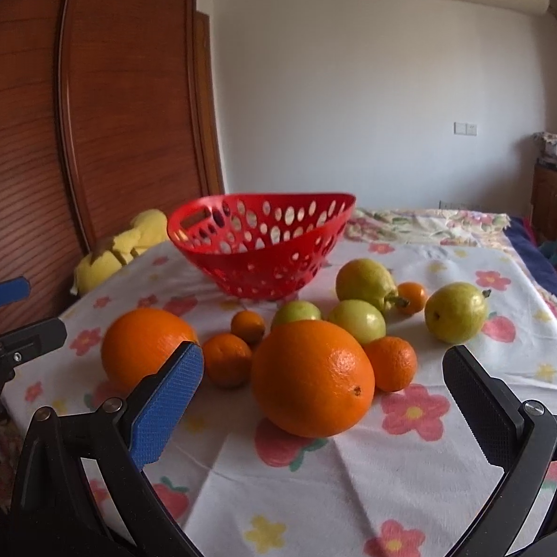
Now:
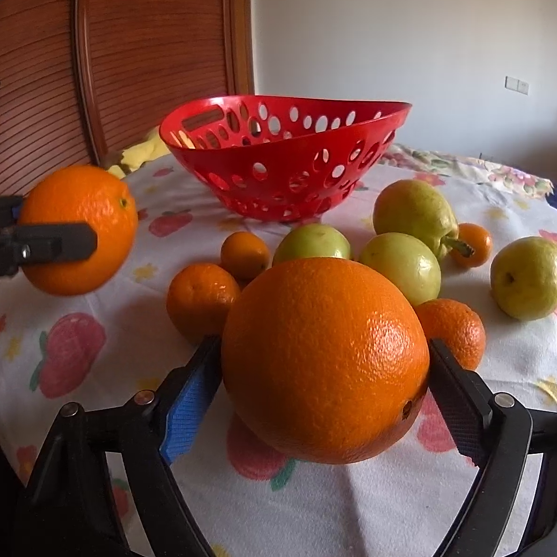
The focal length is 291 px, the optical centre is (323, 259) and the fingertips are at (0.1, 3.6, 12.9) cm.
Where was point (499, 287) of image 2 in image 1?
[431, 323]
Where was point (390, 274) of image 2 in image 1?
[347, 326]
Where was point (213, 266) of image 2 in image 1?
[231, 335]
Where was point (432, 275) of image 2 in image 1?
[377, 323]
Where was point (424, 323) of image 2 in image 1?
[368, 351]
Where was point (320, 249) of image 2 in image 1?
[301, 316]
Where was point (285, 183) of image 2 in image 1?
[270, 274]
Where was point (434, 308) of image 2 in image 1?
[376, 342]
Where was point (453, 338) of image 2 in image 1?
[390, 357]
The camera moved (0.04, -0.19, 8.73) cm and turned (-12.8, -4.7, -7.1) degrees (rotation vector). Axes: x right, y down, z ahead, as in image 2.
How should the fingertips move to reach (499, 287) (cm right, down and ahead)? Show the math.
Match in image 1: (431, 323)
Lens distortion: too large to triangulate
Depth by eye ≈ 16.5 cm
Right of the camera ≈ 11.6 cm
Down from the camera ≈ 1.8 cm
From the fingertips = (right, down, depth) − fingertips = (11.6, 1.8, 16.5) − (0.1, 3.6, 12.9) = (11.5, -1.8, 3.6) cm
Would closing now pinch that exact spot? no
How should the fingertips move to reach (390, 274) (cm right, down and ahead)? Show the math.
Match in image 1: (347, 326)
Lens distortion: small
Without the rotation = (347, 326) rotated by (12.8, 4.7, 7.1) degrees = (366, 264)
Disparity in x = 366 − 390 = -24 px
Pixels from centre = 366 − 323 = 43 px
Depth = (focal length × move right − pixels from centre × move ahead) ÷ disparity = (291 × 0.04 − 43 × 8.73) ÷ (-24) = (11.64 − 375.39) ÷ (-24) = -363.75 ÷ (-24) = 15.2 cm
Right of the camera = (x − centre x) × depth ÷ focal length = (390 − 323) × 15.2 ÷ 291 = 3.5 cm
Down from the camera = (y − centre y) × depth ÷ focal length = (274 − 259) × 15.2 ÷ 291 = 0.8 cm
From the fingertips = (right, down, depth) − fingertips = (3.5, 0.8, 15.2) − (0.1, 3.6, 12.9) = (3.4, -2.8, 2.3) cm
Would closing now pinch that exact spot? no
